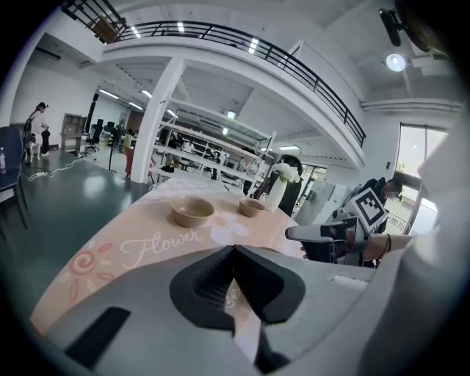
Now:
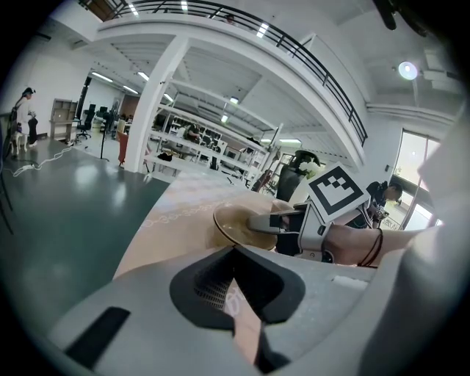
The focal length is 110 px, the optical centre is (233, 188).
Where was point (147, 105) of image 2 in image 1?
[150, 121]
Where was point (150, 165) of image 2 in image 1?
[154, 177]
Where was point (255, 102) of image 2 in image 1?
[252, 113]
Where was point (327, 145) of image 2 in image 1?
[325, 149]
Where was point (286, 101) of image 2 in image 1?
[280, 110]
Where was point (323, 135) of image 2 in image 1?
[320, 139]
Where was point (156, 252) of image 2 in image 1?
[137, 216]
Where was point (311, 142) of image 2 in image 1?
[309, 147]
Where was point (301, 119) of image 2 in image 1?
[297, 126]
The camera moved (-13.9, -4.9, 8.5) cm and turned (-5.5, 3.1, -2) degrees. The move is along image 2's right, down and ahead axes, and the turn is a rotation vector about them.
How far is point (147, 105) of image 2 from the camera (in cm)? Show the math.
Same point in image 1: (150, 121)
Lens distortion: too large to triangulate
Depth by eye ≈ 111.5 cm
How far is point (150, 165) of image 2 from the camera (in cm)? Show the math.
Same point in image 1: (154, 177)
Lens distortion: too large to triangulate
Depth by eye ≈ 239.3 cm
